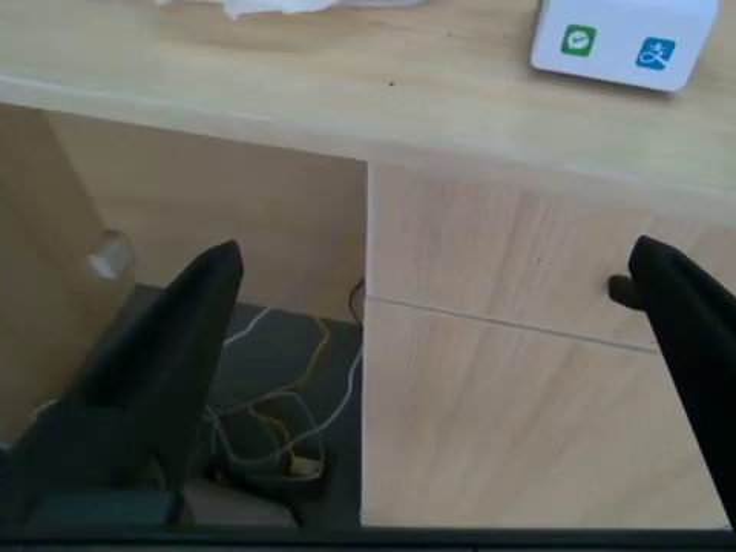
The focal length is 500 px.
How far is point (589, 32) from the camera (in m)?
0.30
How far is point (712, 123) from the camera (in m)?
0.31
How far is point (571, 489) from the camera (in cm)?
65.1
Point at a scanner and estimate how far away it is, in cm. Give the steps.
Pixel: (626, 37)
Opposite edges: (532, 46), (703, 46)
Size in the image = 703 − 532 = 171 px
Real size ≈ 9.8 cm
Depth = focal length × real size ÷ size in the image = 500 × 9.8 ÷ 171 = 28.7 cm
